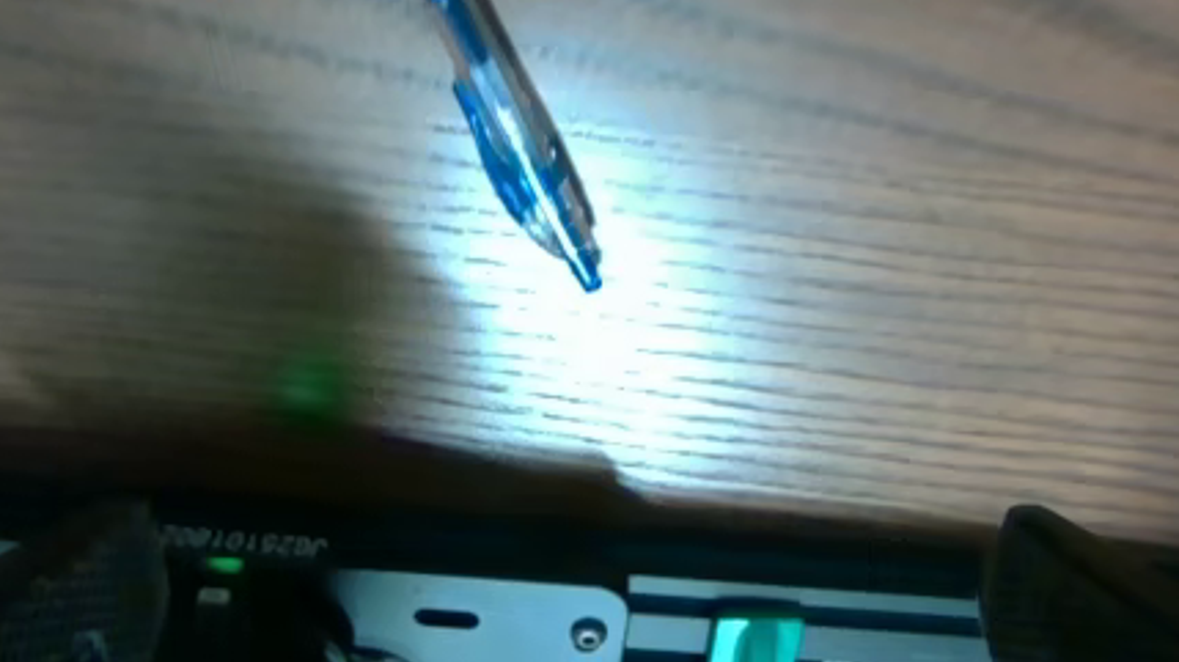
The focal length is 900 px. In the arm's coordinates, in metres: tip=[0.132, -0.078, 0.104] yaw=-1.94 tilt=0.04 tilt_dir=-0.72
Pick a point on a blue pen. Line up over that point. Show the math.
Blue pen: pixel (523, 155)
Going straight down, the gripper lands at: (553, 188)
Offset right in the image ~ -0.006 m
Offset up in the image ~ 0.008 m
Image right, in the arm's axes = (cos(yaw), sin(yaw)) = (cos(-1.94), sin(-1.94)) = (-0.361, -0.933)
Image up, in the arm's axes = (-sin(yaw), cos(yaw)) = (0.933, -0.361)
Move = offset right * image right + offset up * image up = -0.006 * (-0.361, -0.933) + 0.008 * (0.933, -0.361) = (0.010, 0.003) m
New position = tip + move = (0.132, -0.078) + (0.010, 0.003) = (0.142, -0.075) m
Distance to move = sqrt(0.010**2 + 0.003**2) = 0.010 m
Lined up before the move (within 0.02 m)? 0.010 < 0.02, so yes
